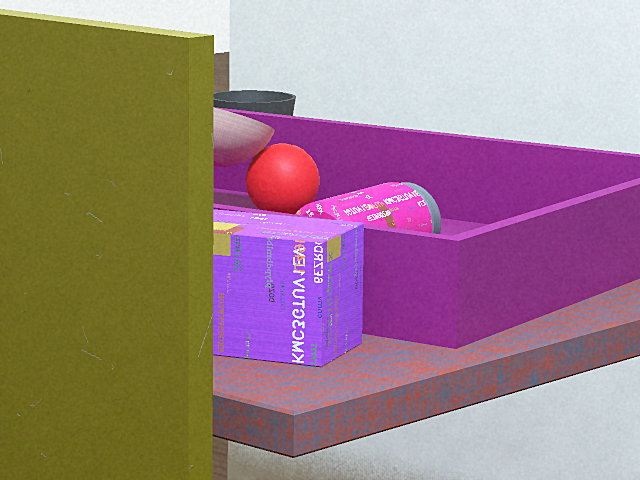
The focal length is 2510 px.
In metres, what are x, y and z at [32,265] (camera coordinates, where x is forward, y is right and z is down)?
(1.532, -0.176, 0.016)

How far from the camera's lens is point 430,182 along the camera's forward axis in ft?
7.06

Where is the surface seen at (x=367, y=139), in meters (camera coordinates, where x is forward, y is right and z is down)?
(2.180, 0.041, -0.087)

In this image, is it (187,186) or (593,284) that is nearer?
(187,186)

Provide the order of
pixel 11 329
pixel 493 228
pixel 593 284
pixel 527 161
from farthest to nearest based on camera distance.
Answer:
pixel 527 161 → pixel 593 284 → pixel 493 228 → pixel 11 329

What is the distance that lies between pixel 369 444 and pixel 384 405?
1.19m

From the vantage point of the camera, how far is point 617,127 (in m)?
2.50

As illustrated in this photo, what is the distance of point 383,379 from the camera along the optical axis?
1621mm

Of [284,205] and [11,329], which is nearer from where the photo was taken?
[11,329]

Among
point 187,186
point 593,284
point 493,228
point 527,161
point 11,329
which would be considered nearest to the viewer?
point 187,186

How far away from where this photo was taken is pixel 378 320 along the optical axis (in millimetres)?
1735

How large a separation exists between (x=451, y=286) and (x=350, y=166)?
0.51 metres

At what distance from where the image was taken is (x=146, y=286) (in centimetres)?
146.5

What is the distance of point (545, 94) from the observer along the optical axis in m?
2.56

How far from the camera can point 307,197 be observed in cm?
212.4

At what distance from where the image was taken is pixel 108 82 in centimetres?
146.3

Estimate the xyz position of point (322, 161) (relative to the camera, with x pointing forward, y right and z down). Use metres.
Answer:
(2.210, 0.002, -0.069)

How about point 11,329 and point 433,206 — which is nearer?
point 11,329

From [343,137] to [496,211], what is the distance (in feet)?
0.53

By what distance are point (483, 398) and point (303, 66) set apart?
1.15 meters

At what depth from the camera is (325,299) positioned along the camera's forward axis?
1.65 meters

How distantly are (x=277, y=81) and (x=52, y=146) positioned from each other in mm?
1316
